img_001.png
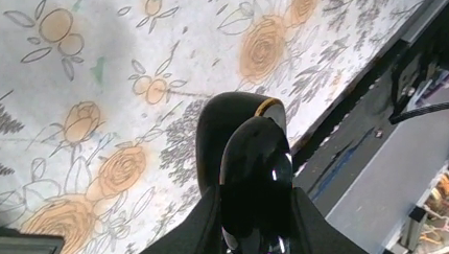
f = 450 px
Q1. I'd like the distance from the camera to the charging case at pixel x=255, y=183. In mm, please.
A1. around 131 mm

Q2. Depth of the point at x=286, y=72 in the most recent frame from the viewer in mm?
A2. around 294 mm

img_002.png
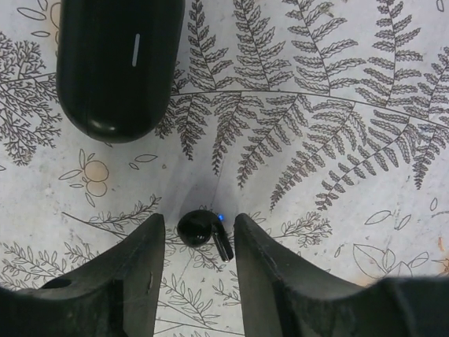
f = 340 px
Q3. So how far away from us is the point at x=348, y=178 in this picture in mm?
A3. around 154 mm

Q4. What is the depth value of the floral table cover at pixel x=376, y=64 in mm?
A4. around 140 mm

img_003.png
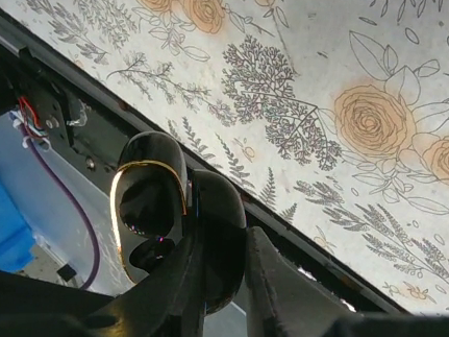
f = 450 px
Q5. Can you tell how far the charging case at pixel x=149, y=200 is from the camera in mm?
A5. around 134 mm

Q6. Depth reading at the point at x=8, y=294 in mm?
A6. around 97 mm

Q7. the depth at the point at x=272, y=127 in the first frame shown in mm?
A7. around 137 mm

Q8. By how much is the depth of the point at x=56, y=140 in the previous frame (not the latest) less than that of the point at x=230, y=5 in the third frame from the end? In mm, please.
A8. 93 mm

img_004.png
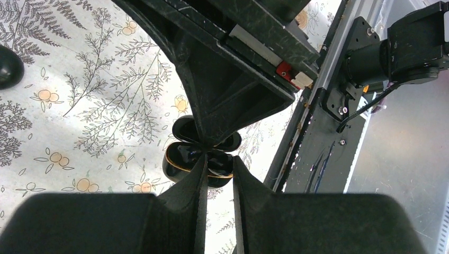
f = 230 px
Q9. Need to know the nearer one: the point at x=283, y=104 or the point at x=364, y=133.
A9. the point at x=283, y=104

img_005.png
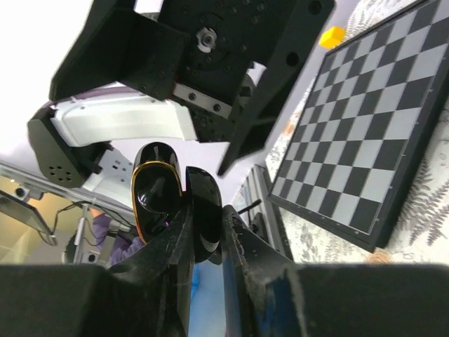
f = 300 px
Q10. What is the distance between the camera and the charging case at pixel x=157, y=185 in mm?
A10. around 130 mm

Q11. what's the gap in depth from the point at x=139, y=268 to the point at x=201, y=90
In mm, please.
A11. around 158 mm

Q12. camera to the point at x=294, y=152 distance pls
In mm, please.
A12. around 574 mm

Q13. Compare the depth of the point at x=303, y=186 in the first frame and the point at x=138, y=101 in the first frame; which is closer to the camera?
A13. the point at x=138, y=101 in the first frame

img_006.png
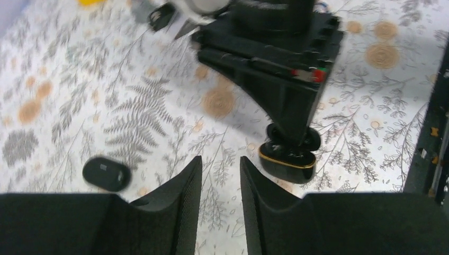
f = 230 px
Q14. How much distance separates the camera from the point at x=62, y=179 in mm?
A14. around 316 mm

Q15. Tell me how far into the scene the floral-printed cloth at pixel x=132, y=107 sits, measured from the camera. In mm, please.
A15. around 335 mm

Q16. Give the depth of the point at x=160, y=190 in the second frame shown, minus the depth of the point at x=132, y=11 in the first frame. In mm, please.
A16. -42 mm

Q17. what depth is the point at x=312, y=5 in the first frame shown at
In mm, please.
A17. around 281 mm

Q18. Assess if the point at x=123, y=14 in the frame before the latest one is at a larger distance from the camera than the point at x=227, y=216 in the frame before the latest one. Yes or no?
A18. yes

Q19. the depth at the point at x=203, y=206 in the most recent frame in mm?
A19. around 272 mm

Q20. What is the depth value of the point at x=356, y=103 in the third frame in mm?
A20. around 210 mm

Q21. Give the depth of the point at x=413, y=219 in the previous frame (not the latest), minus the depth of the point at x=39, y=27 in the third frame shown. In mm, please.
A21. -78 mm

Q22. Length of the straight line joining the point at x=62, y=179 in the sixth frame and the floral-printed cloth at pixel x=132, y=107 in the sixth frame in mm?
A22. around 139 mm

